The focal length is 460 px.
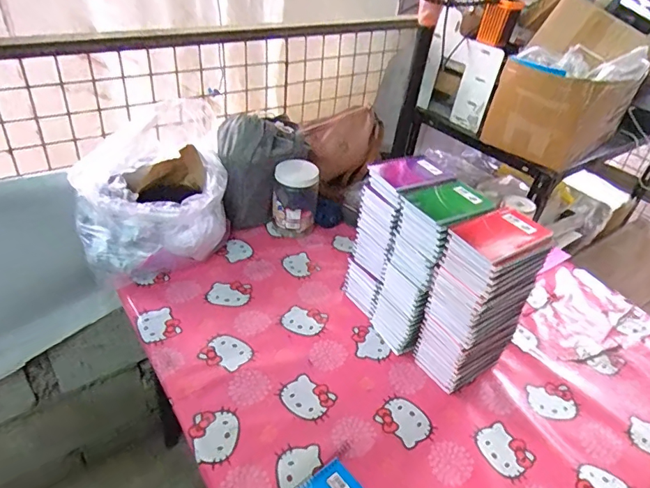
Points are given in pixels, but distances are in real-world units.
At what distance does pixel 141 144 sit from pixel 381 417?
0.685 metres

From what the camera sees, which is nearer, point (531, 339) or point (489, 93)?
point (531, 339)

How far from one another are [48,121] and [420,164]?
68.9 centimetres

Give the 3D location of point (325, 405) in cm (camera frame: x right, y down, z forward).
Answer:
(0.1, 25.3, 72.7)

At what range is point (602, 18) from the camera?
39.51 inches

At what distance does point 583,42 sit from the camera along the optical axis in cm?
104.6

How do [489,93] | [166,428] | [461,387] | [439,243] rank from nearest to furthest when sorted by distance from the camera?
[439,243] → [461,387] → [489,93] → [166,428]

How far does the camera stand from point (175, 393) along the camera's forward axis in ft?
2.333

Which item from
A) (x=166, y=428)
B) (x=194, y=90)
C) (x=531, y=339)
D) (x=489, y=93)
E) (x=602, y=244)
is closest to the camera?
(x=531, y=339)

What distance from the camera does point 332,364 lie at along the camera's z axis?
79.7 cm

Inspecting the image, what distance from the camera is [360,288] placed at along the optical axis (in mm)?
905

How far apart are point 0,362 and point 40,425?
0.843ft

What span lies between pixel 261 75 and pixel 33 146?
20.15 inches

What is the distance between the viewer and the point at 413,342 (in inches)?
31.84

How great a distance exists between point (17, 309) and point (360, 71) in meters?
1.003

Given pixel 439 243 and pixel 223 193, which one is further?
pixel 223 193

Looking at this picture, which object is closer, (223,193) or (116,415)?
(223,193)

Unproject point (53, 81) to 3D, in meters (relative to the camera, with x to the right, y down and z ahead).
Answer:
(-0.491, -0.293, 0.838)

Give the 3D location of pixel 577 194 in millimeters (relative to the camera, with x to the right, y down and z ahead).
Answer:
(810, -158, 1486)

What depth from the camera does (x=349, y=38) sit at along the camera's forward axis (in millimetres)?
1198

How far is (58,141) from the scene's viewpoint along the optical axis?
897 millimetres

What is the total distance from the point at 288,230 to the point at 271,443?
51.2 centimetres

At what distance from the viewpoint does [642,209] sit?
1.719 m
